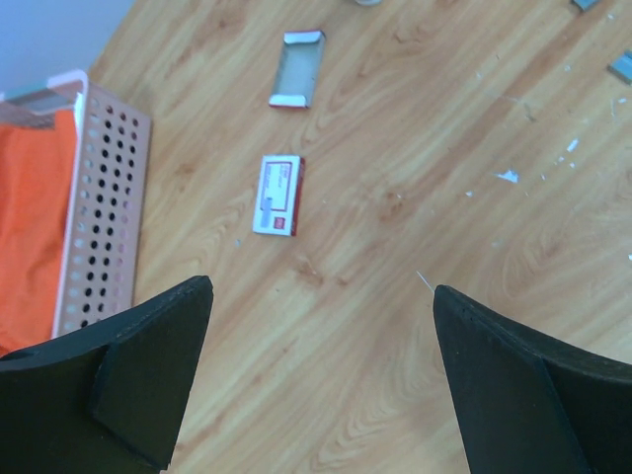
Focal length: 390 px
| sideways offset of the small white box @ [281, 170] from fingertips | left by 3.8 cm |
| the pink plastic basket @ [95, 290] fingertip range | 30.6 cm |
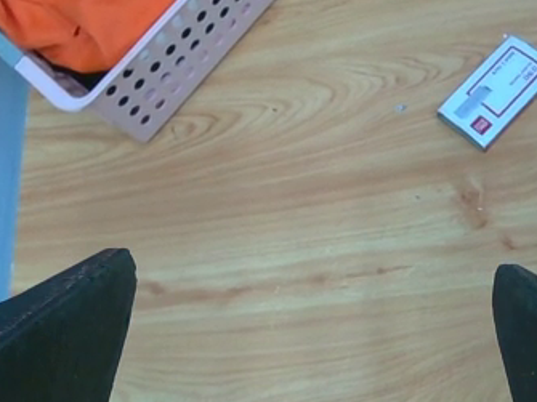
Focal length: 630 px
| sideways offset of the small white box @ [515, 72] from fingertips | right by 12.0 cm |
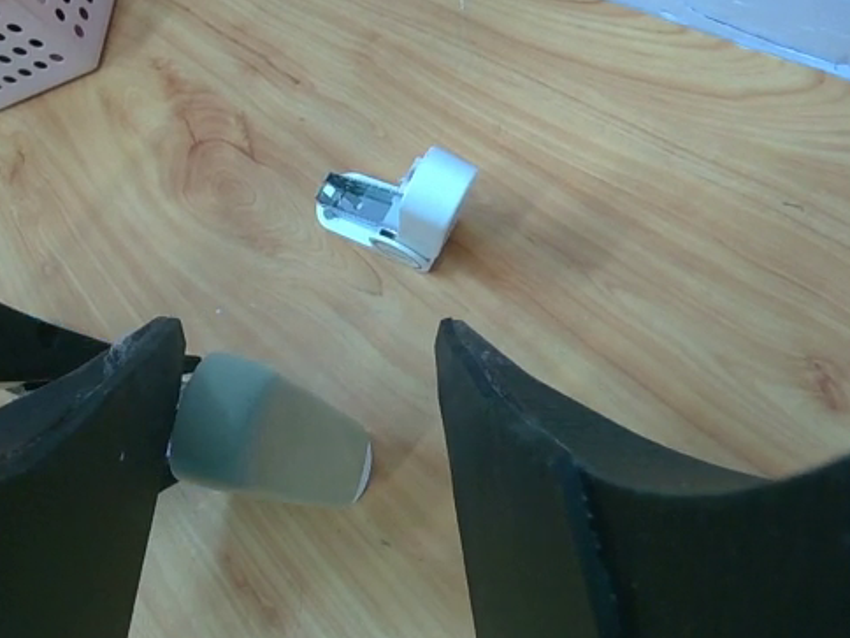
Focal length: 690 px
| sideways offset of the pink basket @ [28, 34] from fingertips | left by 18.0 cm |
